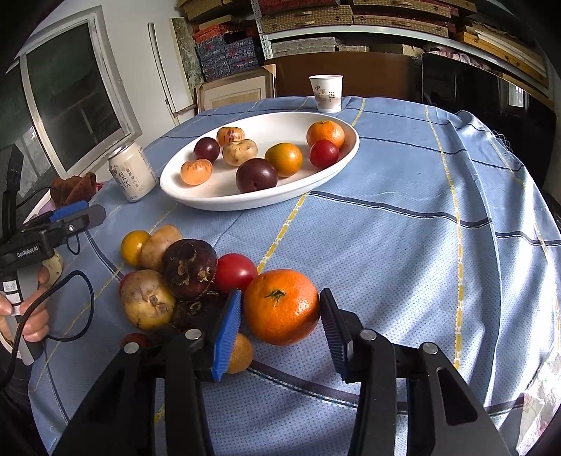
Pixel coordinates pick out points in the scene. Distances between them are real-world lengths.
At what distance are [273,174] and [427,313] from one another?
17.1 cm

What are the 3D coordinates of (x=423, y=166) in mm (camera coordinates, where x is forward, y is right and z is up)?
(225, 182, 95)

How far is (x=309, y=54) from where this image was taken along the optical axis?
35.29 inches

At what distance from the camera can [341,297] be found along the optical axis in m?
0.140

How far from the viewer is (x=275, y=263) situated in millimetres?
168

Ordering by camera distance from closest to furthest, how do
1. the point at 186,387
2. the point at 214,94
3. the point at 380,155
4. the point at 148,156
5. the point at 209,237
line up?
the point at 186,387 < the point at 209,237 < the point at 380,155 < the point at 148,156 < the point at 214,94

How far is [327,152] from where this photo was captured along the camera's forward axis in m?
0.210

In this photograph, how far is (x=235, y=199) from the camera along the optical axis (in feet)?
0.551

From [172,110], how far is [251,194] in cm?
159.7

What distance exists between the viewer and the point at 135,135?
1.101m

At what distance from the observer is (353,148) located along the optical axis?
19.9cm

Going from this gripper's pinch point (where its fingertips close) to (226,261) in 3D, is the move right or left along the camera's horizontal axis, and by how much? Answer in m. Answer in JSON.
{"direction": "left", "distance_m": 0.038}

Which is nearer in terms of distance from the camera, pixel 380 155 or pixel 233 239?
pixel 233 239

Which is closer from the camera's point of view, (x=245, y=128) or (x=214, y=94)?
(x=245, y=128)

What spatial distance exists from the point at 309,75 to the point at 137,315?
4.477 ft

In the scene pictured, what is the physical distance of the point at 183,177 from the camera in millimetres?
235

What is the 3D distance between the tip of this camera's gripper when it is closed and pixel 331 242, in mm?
67

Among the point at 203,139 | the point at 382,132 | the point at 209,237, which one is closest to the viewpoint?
the point at 209,237

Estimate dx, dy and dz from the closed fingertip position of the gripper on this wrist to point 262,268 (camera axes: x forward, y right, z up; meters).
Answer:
(0.038, -0.016, 0.014)

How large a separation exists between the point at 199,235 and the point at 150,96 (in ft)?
4.948

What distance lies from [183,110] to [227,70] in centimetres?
44.3

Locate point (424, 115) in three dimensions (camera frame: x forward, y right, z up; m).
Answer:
(0.354, 0.325, 0.284)

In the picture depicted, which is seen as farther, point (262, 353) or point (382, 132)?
point (382, 132)

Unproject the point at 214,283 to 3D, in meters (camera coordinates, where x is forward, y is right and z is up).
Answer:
(0.134, -0.044, -0.028)

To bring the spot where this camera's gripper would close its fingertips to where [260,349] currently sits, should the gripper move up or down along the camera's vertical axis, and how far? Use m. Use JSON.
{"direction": "down", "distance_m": 0.034}

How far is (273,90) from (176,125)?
2.515 feet

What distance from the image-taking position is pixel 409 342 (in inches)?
4.20
